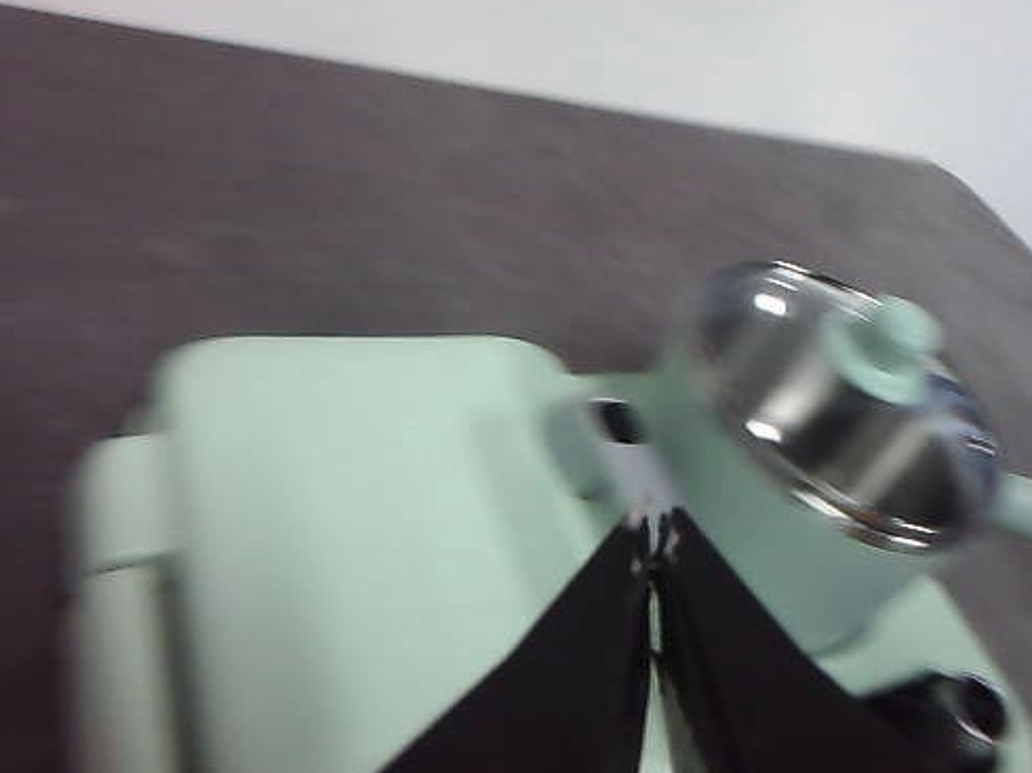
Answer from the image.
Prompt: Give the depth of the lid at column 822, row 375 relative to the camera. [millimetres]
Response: 406 millimetres

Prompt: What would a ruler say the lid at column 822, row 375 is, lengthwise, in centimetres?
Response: 15 centimetres

